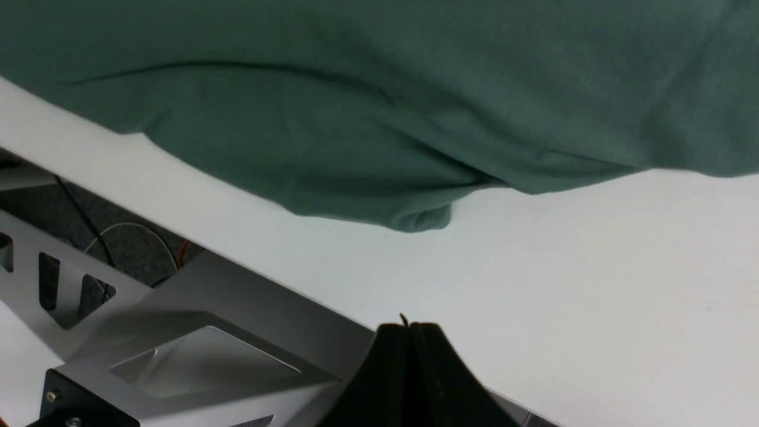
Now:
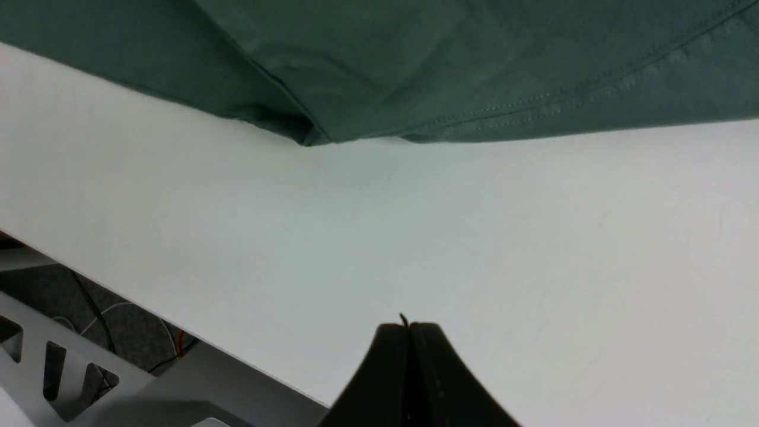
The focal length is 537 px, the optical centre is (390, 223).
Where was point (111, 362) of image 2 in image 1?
[109, 275]
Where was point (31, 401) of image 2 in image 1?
[28, 310]
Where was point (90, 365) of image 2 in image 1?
[86, 277]
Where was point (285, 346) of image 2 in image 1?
[271, 241]
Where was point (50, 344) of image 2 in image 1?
[42, 255]
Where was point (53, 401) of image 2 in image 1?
[52, 311]
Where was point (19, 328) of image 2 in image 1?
[9, 239]
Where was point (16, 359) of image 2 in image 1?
[9, 269]
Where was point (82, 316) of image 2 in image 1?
[82, 237]
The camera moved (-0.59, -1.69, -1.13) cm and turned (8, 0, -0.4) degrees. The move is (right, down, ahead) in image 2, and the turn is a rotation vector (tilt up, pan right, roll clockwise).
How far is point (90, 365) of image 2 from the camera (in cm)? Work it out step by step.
Same point in image 1: (86, 277)
Lens distortion: small
Without the rotation = (86, 277) rotated by (-8, 0, 0.4) degrees = (78, 352)
Shift in y = 352 − 365 = -13 px
Pixels from centre = 352 − 223 = 129 px
Depth = (focal length × move down − pixels from centre × move ahead) ÷ shift = (537 × (-1.69) − 129 × (-1.13)) ÷ (-13) = (-907.53 − (-145.77)) ÷ (-13) = -761.76 ÷ (-13) = 58.6 cm
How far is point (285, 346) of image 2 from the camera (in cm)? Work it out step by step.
Same point in image 1: (271, 241)
Lens distortion: small
Without the rotation = (271, 241) rotated by (-8, 0, 0.4) degrees = (269, 316)
Shift in y = 316 − 346 = -30 px
Pixels from centre = 316 − 223 = 93 px
Depth = (focal length × move down − pixels from centre × move ahead) ÷ shift = (537 × (-1.69) − 93 × (-1.13)) ÷ (-30) = (-907.53 − (-105.09)) ÷ (-30) = -802.44 ÷ (-30) = 26.7 cm
